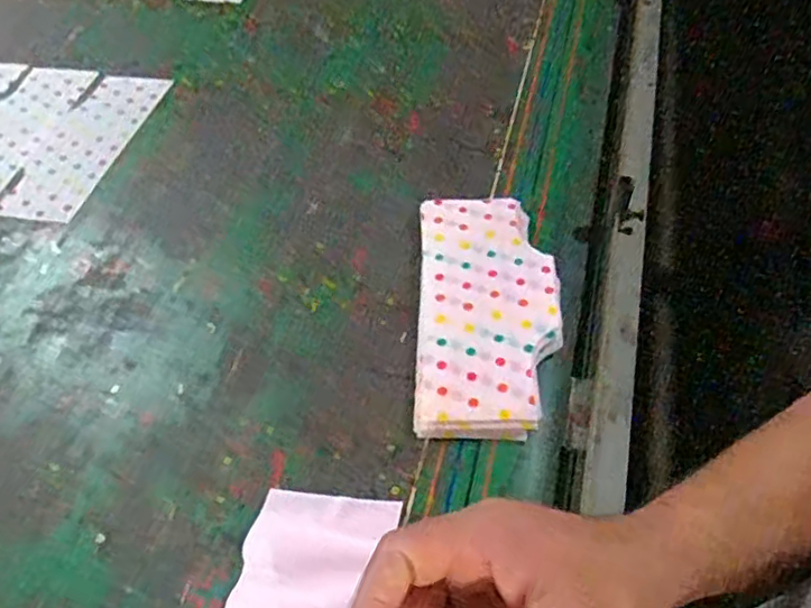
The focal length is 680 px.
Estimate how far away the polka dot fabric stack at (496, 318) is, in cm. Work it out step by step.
Endpoints: (493, 197), (486, 438)
Real size: about 24.8 cm
Apparent size = sqrt((493 - 486)^2 + (438 - 197)^2) = 241 px
Distance = focal length * real size / apparent size = 680 * 24.8 / 241 = 70.0 cm
